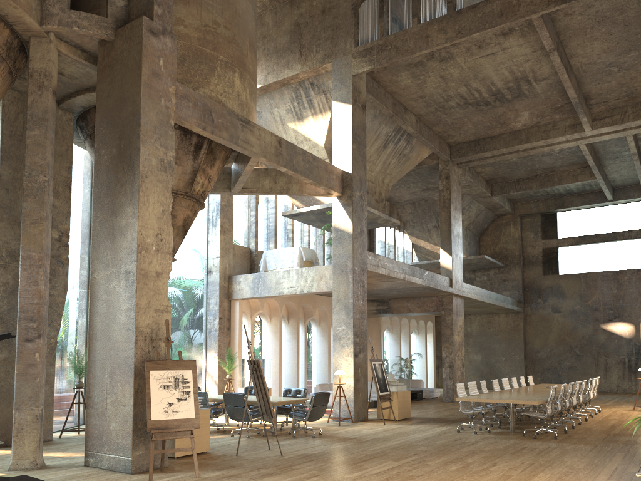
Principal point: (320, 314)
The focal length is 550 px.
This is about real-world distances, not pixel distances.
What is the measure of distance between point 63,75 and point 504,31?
9.93 metres

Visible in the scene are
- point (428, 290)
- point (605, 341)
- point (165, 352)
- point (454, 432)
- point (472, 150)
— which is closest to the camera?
point (165, 352)

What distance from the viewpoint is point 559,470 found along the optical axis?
302 inches

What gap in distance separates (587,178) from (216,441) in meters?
19.5

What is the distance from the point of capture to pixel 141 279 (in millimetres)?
7674

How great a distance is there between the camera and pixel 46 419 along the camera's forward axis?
10405 mm

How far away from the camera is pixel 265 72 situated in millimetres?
15775

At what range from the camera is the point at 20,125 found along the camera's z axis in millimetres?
9911

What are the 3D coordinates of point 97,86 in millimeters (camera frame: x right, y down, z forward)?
(-3427, -3502, 8448)

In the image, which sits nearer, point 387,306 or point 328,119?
point 328,119

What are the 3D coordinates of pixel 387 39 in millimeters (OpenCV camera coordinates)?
(1644, -6799, 13569)

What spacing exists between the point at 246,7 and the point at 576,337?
2143cm

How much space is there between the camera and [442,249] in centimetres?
2014

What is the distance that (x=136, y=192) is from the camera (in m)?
7.74

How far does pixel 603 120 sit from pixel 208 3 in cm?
1306

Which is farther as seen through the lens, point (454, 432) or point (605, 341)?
point (605, 341)

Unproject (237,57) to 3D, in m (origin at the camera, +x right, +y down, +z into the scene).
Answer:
(-1.66, -5.15, 11.01)

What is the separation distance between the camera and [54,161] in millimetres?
10411

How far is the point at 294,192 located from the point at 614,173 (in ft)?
53.9

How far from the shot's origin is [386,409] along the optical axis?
13.9 m

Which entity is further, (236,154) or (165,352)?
(236,154)

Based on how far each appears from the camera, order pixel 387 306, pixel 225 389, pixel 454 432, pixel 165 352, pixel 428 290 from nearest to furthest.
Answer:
pixel 165 352 < pixel 454 432 < pixel 225 389 < pixel 428 290 < pixel 387 306

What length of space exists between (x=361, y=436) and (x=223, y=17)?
28.4ft
